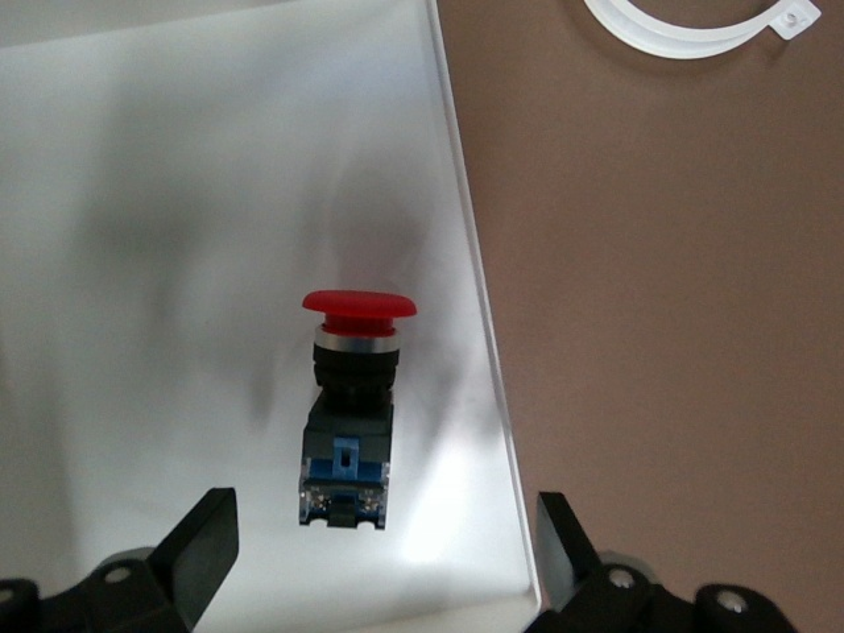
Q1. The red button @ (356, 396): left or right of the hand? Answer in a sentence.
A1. The side of the gripper that the red button @ (356, 396) is on is the left.

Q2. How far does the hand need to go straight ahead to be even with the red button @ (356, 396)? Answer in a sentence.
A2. Projected onto the approach axis, the distance from the fingertips to the red button @ (356, 396) comes to 1.2 centimetres.

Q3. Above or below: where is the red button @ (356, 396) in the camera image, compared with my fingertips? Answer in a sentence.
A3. The red button @ (356, 396) appears above the fingertips in the camera image.

